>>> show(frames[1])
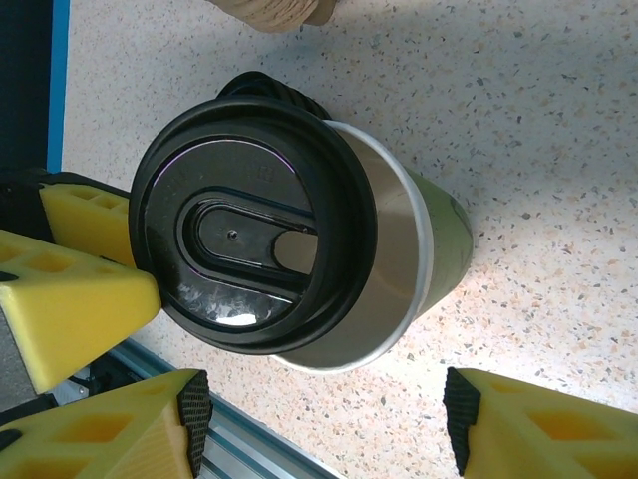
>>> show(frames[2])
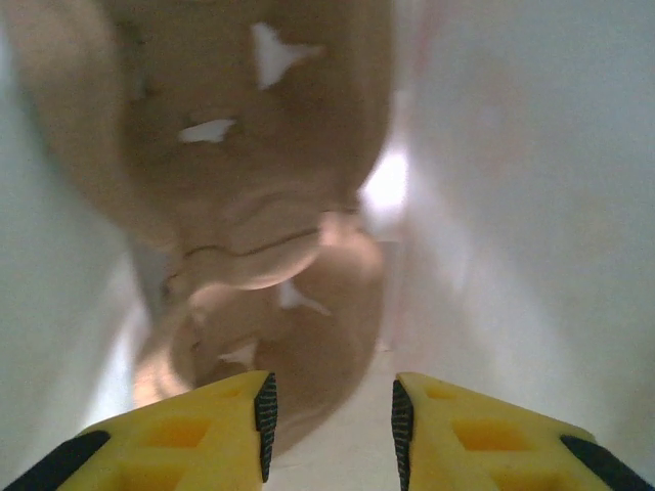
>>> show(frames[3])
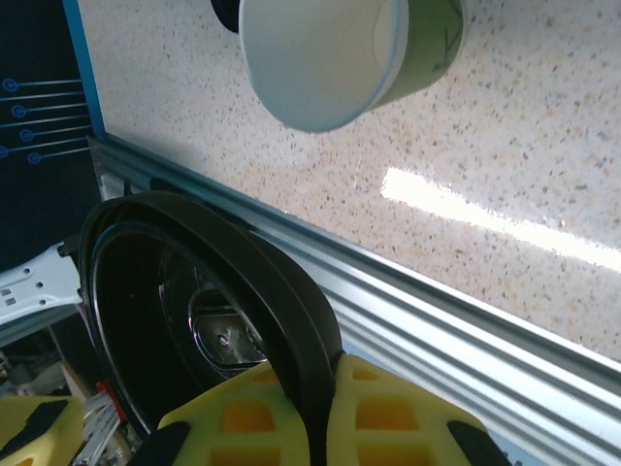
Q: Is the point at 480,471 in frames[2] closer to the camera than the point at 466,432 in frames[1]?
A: yes
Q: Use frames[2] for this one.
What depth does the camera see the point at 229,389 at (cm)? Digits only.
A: 7.9
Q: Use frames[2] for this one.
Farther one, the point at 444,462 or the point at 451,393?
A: point at 451,393
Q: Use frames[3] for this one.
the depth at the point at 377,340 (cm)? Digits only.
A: 36.0
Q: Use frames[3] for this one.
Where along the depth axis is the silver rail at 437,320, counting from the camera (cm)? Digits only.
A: 30.7
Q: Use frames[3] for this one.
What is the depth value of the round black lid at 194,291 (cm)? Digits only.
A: 11.8
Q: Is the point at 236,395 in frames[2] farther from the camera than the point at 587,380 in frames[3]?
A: no
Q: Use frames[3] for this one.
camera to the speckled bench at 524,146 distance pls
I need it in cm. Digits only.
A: 22.1
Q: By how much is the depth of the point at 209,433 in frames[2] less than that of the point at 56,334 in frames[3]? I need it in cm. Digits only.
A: 189.6
